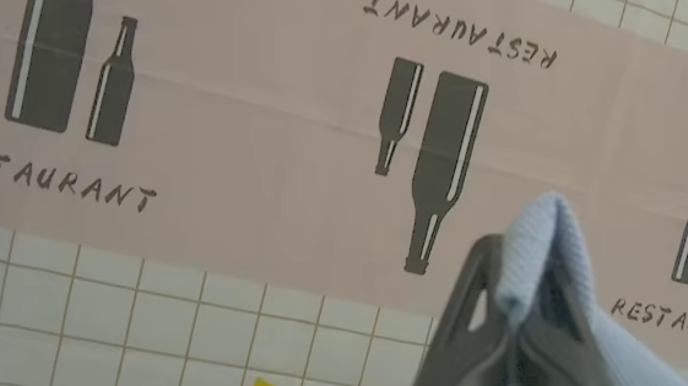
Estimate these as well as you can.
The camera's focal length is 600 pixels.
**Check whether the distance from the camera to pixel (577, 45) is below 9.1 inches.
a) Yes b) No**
b

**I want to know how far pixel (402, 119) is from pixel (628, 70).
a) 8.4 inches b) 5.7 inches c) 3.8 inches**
a

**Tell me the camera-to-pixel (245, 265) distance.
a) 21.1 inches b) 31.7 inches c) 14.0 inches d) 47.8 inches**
a

